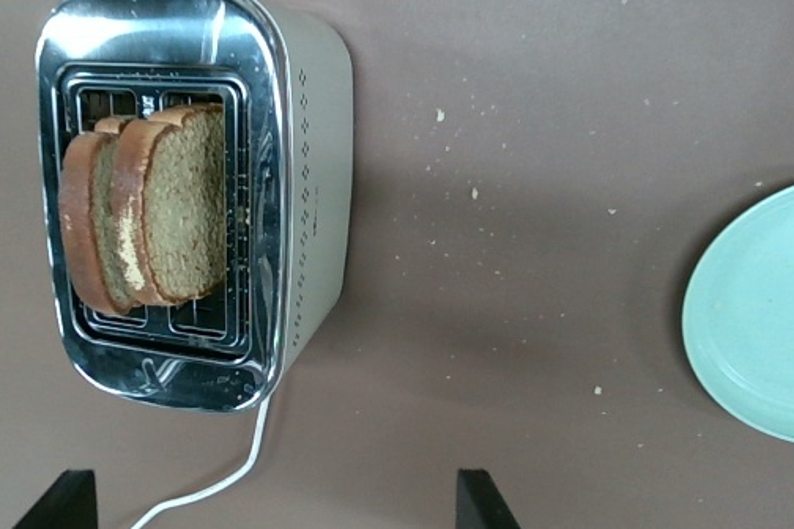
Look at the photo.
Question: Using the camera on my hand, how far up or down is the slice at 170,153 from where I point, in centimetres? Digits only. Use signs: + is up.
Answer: +9.9

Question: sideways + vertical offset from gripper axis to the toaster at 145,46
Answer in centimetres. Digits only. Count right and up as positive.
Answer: -8.0, +15.5

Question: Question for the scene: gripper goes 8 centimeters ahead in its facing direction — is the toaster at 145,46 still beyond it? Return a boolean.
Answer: True

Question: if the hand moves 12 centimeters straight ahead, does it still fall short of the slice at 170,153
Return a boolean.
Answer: True

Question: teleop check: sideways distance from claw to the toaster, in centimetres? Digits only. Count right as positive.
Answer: -8.0

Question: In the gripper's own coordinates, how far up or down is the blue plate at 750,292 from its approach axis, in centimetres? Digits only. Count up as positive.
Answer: +0.9

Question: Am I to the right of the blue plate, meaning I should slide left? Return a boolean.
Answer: False

